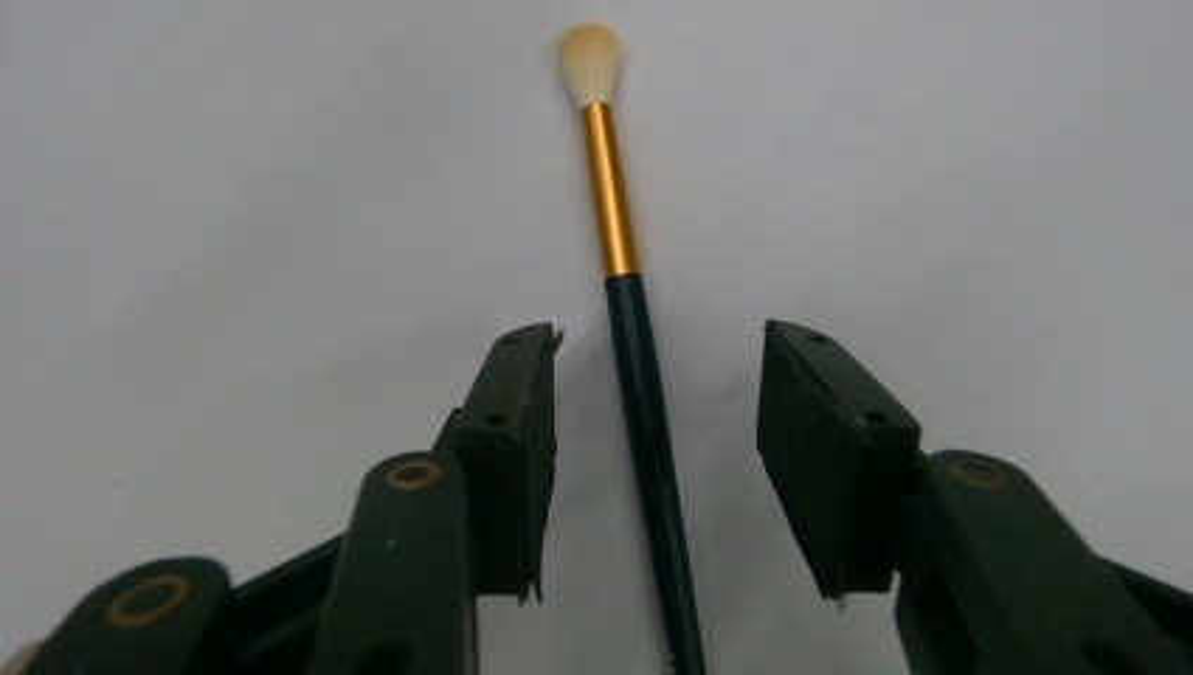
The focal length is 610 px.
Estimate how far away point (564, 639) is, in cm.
11.9
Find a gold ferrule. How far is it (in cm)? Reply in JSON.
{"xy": [611, 203], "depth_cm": 12.2}
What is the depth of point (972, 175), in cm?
12.5
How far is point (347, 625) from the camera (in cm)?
4.9
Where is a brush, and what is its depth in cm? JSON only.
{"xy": [589, 52], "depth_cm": 12.4}
